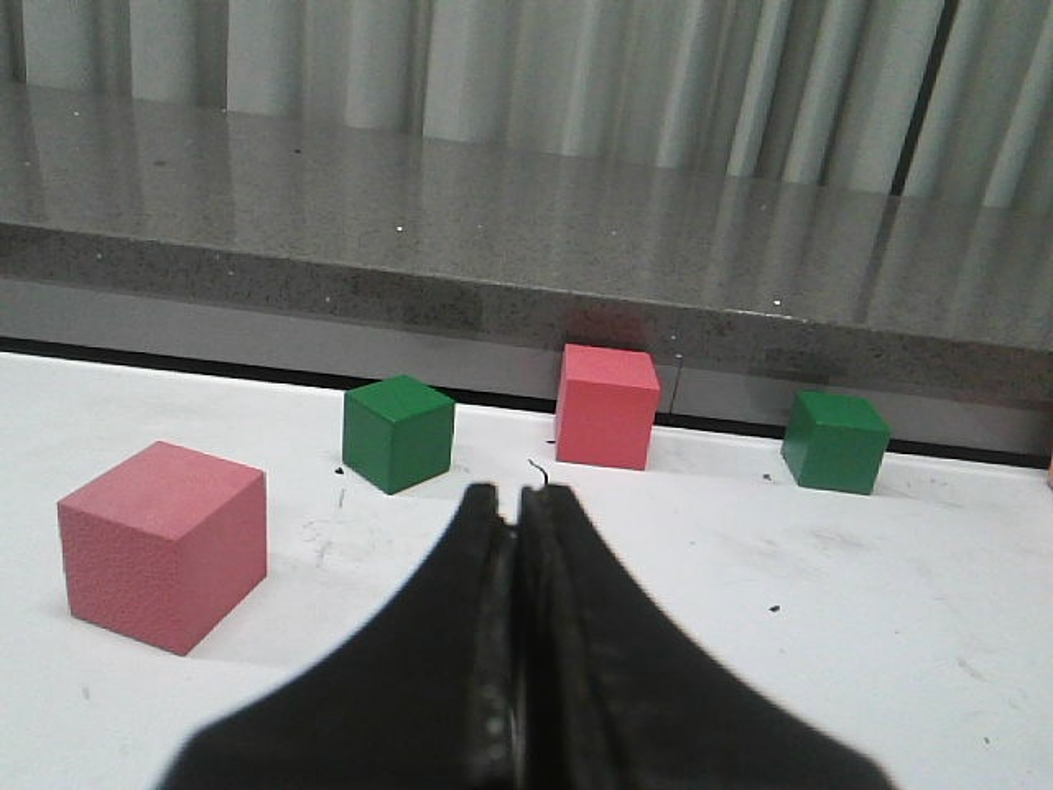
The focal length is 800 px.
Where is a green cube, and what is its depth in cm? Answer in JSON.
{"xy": [397, 418], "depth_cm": 45.2}
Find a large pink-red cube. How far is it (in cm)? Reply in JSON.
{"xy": [162, 534], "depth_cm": 31.9}
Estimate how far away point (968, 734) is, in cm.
35.0
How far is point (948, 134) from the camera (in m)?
1.13
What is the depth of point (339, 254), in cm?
57.0
